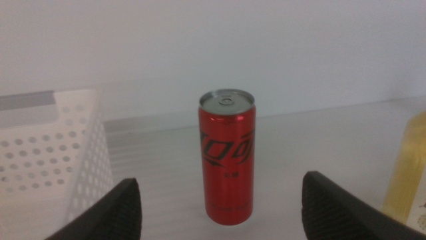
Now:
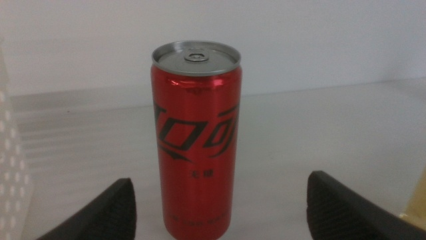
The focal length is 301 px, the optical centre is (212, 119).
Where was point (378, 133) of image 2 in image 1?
[375, 145]
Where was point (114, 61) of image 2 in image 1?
[165, 94]
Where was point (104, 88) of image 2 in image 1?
[157, 114]
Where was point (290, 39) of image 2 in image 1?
[300, 71]
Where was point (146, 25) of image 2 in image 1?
[188, 67]
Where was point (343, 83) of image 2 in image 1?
[349, 103]
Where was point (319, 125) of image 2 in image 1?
[326, 140]
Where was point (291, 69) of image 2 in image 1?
[302, 94]
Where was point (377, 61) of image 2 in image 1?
[377, 84]
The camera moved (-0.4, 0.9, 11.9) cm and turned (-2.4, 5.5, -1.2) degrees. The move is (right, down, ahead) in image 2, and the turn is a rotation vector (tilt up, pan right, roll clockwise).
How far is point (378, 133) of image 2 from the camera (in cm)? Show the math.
Same point in image 1: (375, 145)
Lens distortion: small
With the camera's turn undone = (375, 145) rotated by (2.4, -5.5, 1.2) degrees = (339, 134)
Parallax in x = 339 - 378 = -39 px
Pixels from centre = 339 - 212 = 127 px
Depth = (focal length × move right - pixels from centre × move ahead) / parallax = (301 × (-0.4) - 127 × 11.9) / (-39) = (-120.4 - 1511.3) / (-39) = -1631.7 / (-39) = 41.8 cm
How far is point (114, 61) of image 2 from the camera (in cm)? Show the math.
Same point in image 1: (165, 94)
Lens distortion: small
With the camera's turn undone = (165, 94) rotated by (2.4, -5.5, 1.2) degrees = (135, 79)
Parallax in x = 135 - 114 = 21 px
Pixels from centre = 135 - 212 = -77 px
Depth = (focal length × move right - pixels from centre × move ahead) / parallax = (301 × (-0.4) - (-77) × 11.9) / 21 = (-120.4 - (-916.3)) / 21 = 795.9 / 21 = 37.9 cm
